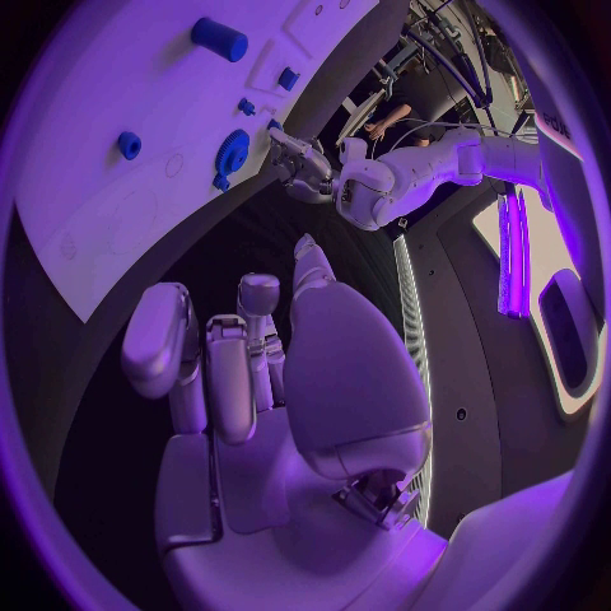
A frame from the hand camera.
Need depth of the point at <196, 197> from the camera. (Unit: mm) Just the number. 209
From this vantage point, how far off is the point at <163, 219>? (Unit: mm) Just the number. 167
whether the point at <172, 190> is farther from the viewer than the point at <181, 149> yes
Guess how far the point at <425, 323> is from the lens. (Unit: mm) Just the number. 1583
